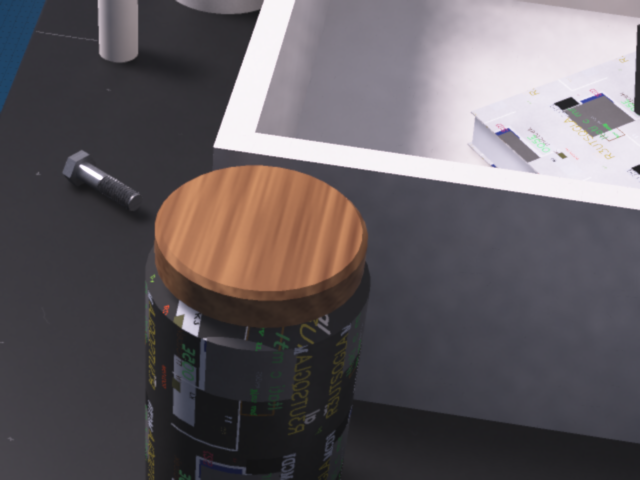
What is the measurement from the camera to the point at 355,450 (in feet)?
1.623

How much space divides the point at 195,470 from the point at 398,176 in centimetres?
12.8

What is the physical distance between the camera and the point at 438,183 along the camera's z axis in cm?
44.2

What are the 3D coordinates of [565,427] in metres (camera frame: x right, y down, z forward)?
(0.104, 0.080, 0.512)

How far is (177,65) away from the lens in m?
0.716

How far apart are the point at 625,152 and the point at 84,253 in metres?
0.281

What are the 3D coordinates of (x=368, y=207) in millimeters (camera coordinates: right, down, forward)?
(18, -12, 453)

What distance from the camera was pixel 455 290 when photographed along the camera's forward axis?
1.551 feet

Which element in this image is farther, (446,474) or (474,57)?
(474,57)

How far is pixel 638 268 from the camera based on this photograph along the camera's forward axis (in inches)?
17.91

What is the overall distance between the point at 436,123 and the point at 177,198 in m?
0.321

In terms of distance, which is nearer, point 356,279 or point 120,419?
point 356,279

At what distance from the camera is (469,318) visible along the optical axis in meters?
0.481

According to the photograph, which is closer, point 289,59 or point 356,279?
point 356,279

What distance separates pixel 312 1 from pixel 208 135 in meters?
0.092

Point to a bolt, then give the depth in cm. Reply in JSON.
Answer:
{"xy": [99, 180], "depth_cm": 60.2}

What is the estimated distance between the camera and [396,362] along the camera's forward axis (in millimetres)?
501

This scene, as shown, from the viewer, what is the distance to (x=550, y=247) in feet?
1.489
